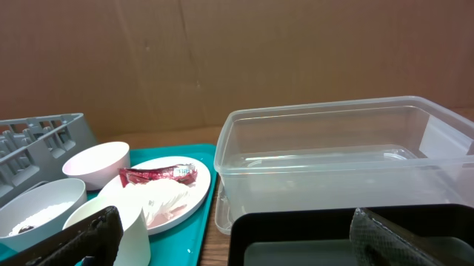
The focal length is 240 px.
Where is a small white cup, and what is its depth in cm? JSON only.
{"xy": [101, 171], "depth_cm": 41.7}
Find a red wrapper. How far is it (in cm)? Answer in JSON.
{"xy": [181, 173], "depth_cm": 42.8}
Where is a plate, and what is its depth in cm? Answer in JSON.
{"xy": [161, 224], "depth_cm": 32.2}
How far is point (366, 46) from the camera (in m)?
0.52
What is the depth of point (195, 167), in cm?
44.2
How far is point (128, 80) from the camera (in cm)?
61.3
